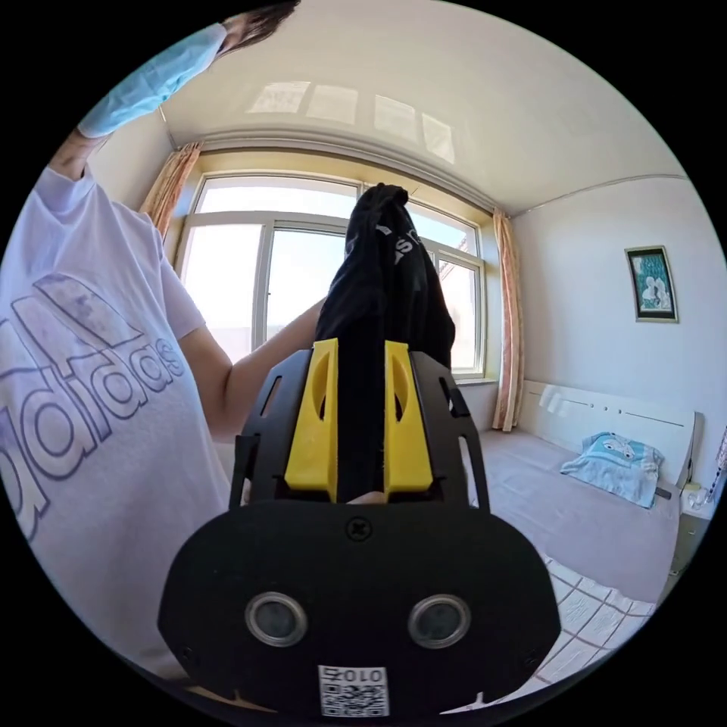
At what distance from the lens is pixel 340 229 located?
157.9 cm

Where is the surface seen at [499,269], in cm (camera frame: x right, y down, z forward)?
(146.6, -109.1, 190.9)

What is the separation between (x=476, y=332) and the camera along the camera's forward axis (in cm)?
221.9

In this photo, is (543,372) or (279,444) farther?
(543,372)

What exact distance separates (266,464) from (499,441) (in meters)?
2.105

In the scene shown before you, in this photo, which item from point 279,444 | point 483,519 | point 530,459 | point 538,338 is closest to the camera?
point 483,519

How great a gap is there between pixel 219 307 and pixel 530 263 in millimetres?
3012

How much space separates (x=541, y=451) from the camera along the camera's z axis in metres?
1.350

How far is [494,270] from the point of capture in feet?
6.465

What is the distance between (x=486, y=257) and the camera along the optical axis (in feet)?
6.716

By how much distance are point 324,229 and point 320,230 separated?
0.033 m

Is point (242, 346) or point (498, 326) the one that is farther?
point (498, 326)

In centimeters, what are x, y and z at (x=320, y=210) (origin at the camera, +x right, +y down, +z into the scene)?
(-39.0, -139.1, 154.0)

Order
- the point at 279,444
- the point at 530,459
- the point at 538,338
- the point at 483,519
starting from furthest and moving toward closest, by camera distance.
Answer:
1. the point at 538,338
2. the point at 530,459
3. the point at 279,444
4. the point at 483,519

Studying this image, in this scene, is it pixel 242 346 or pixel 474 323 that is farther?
pixel 474 323

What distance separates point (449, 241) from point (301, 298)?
1.725 m

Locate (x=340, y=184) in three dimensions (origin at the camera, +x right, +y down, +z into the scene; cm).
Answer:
(-23.2, -173.2, 153.8)

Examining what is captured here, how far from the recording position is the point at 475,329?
222.0 cm

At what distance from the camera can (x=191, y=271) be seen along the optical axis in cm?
124.9

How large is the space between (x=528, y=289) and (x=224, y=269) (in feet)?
9.526

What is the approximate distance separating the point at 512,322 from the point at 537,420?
1.021m

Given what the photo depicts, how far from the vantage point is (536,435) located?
1681 mm

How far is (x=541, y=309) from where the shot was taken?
169.7cm
